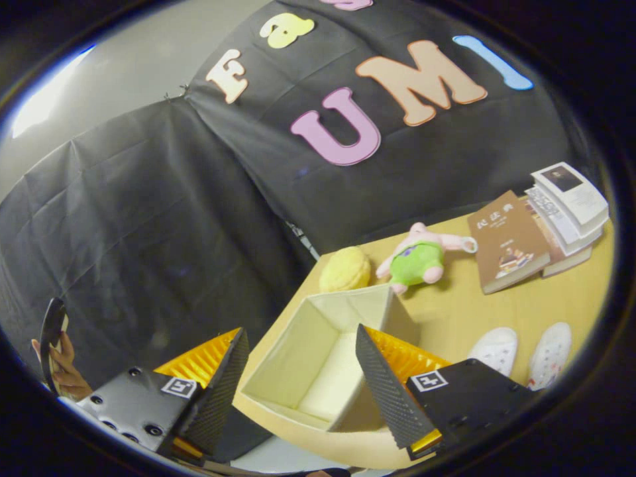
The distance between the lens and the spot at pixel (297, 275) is 1.07 m.
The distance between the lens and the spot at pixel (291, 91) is 0.68 m.
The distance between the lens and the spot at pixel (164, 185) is 0.70 m.
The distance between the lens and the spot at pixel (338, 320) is 0.42 m.
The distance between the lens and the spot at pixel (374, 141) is 0.70 m.
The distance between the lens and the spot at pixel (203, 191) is 0.82 m.
